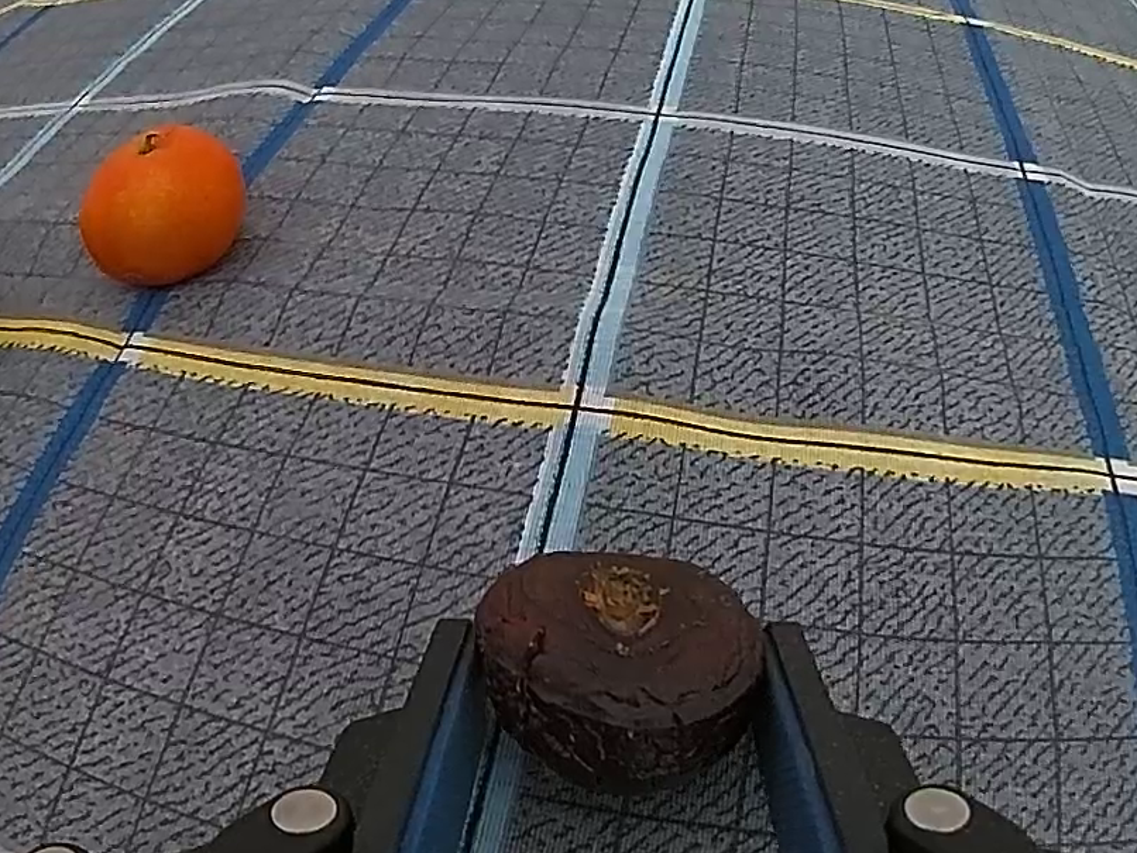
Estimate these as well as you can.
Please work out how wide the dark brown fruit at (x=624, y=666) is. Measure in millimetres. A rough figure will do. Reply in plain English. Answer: Best guess: 34 mm.
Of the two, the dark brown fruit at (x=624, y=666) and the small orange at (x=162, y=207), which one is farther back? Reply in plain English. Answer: My answer is the small orange.
